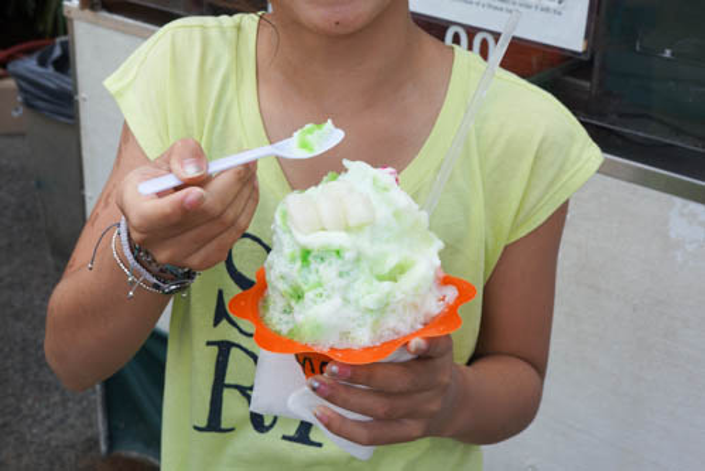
1. how wide would u say the yellow t-shirt is
A) 42.7 cm
B) 23.3 cm
A) 42.7 cm
2. Actual length of the white plastic spoon, please.
A) 36.0 cm
B) 15.0 cm
C) 55.8 cm
D) 23.3 cm
B) 15.0 cm
3. Work out how long the scalloped orange bowl is.
A) 15.6 cm
B) 151.0 cm
C) 33.2 cm
D) 70.9 cm
A) 15.6 cm
4. The length of the beaded bracelet @ (143,273) is what?
A) 7.1 cm
B) 14.2 cm
A) 7.1 cm
5. What's the depth of the white plastic spoon in this frame?
A) 38.2 cm
B) 56.2 cm
C) 82.7 cm
D) 26.0 cm
C) 82.7 cm
